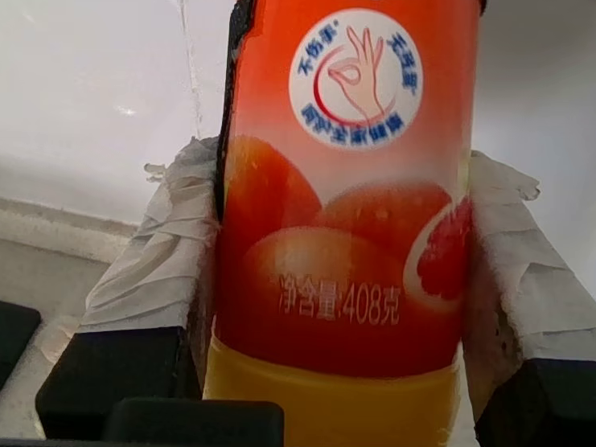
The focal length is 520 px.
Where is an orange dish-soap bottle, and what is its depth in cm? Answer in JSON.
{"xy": [356, 18], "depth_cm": 10.2}
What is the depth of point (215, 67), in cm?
30.2
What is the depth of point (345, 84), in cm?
10.1
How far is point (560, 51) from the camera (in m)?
0.246
